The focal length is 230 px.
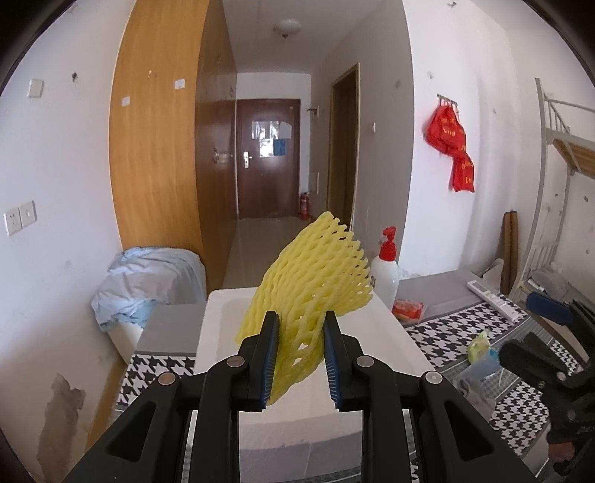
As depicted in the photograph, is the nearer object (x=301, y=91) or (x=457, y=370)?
(x=457, y=370)

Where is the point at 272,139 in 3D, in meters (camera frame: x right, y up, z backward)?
(-0.431, 1.913, -3.308)

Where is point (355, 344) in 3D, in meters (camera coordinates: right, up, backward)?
(0.025, -0.038, -0.093)

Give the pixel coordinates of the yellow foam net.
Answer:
(312, 282)

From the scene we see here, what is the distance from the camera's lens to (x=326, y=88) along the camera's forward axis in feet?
7.887

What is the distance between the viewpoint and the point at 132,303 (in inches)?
32.31

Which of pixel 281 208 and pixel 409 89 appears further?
pixel 281 208

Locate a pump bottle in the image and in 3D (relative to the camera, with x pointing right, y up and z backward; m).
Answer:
[385,273], at (0.137, -0.024, -0.347)

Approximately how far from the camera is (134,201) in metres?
1.083

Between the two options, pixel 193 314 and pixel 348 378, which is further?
pixel 193 314

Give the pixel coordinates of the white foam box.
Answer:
(387, 357)

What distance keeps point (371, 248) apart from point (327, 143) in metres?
1.573

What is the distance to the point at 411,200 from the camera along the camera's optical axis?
130.1cm

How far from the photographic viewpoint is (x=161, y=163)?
1035mm

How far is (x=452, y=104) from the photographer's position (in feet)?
3.404

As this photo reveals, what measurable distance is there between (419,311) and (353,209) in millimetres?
1830

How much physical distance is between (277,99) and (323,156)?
4.533ft

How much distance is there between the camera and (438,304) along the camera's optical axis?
18.46 inches

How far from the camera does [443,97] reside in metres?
1.015

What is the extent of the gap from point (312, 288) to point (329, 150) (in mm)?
2843
